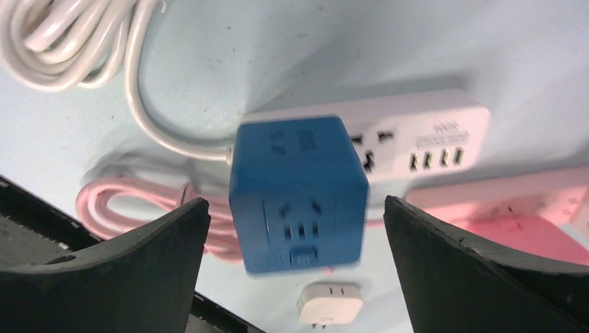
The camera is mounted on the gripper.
Relative to the white plug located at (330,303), does the blue plastic cube socket belong to the background or the foreground of the shot?
a) the foreground
b) the background

a) the foreground

If the blue plastic cube socket drifted to the right in the image, would it gain clearance from the white power strip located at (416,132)?
a) no
b) yes

a) no

As the camera sees it, are both 'the gripper isn't right of the white power strip' and 'the white power strip isn't left of the gripper' true?
a) no
b) yes

b) yes

If a cord tied at the lens exactly reached the blue plastic cube socket, would it be too short for the white plug?
a) yes
b) no

a) yes

To crop the blue plastic cube socket out of the photo while keeping the white power strip, which edge should you trim from: bottom or top?
a) top
b) bottom

b) bottom

